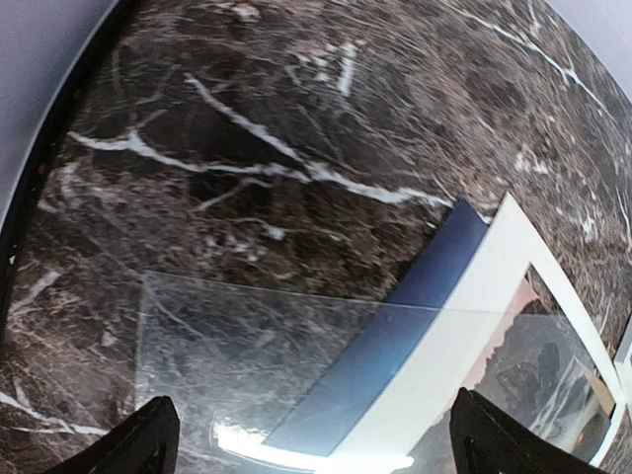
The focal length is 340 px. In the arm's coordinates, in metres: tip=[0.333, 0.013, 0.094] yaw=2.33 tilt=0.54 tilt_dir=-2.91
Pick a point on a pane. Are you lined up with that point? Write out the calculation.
Pane: at (277, 370)
Going straight down, the gripper lands at: (270, 349)
Error right in the picture ≈ 0.004 m
Error up in the picture ≈ -0.013 m
Picture right, in the arm's axes = (cos(yaw), sin(yaw)) = (cos(2.33), sin(2.33)) = (-0.688, 0.725)
Picture up, in the arm's axes = (-sin(yaw), cos(yaw)) = (-0.725, -0.688)
Move = error right × picture right + error up × picture up = 0.004 × (-0.688, 0.725) + (-0.013) × (-0.725, -0.688) = (0.007, 0.012) m
Target = tip + move = (0.333, 0.013) + (0.007, 0.012) = (0.340, 0.025) m
Length of the move = √(0.007² + 0.012²) = 0.014 m
Lined up (within 0.02 m)? 0.014 < 0.02, so yes
